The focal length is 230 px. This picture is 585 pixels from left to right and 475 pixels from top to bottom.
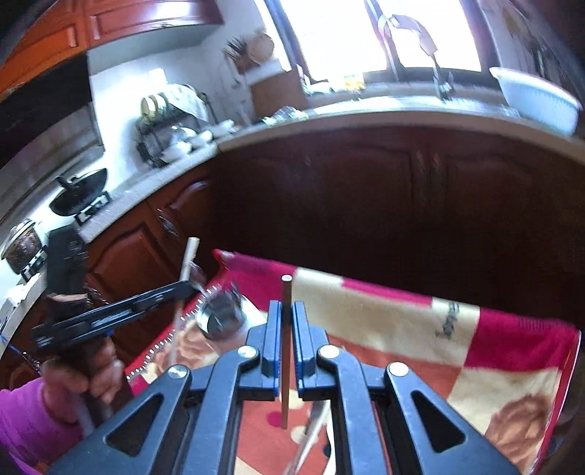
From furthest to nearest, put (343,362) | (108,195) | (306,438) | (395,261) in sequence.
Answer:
1. (108,195)
2. (395,261)
3. (306,438)
4. (343,362)

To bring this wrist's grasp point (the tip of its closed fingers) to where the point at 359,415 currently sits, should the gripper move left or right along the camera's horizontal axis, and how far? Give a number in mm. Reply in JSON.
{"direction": "right", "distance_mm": 21}

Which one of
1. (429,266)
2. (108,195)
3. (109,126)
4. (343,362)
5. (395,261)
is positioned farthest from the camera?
(109,126)

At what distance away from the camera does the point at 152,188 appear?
0.701 metres

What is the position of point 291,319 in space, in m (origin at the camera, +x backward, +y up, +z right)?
(-0.111, -0.035, 0.005)

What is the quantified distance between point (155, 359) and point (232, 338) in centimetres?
29.8

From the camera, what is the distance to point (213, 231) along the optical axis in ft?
3.203

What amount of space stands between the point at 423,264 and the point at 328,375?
73.7 cm

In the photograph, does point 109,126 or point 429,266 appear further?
point 109,126

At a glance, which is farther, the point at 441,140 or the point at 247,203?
the point at 247,203

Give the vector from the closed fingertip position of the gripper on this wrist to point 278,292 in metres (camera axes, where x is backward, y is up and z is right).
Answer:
(-0.311, -0.048, -0.009)

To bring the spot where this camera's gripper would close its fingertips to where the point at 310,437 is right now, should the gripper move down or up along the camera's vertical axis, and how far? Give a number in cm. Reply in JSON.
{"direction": "down", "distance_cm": 22.5}

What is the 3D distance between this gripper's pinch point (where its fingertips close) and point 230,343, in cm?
20.1

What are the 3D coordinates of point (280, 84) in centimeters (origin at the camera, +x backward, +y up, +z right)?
(-102.6, 94.4, -0.8)

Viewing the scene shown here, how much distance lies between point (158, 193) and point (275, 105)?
0.868 meters

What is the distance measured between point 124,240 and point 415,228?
984 mm

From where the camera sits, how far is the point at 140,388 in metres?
0.356

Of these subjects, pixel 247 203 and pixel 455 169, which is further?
pixel 247 203

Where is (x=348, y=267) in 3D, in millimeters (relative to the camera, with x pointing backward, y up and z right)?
(-881, -71, 272)

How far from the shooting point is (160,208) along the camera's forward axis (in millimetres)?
760

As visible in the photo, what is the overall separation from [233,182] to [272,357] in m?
0.995

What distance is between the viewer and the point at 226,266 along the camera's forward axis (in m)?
0.556

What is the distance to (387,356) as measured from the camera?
28.5cm

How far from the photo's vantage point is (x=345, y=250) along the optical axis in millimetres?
841

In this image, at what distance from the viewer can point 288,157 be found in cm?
72.8

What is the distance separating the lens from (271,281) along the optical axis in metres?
0.457

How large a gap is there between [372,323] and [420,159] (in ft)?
1.436
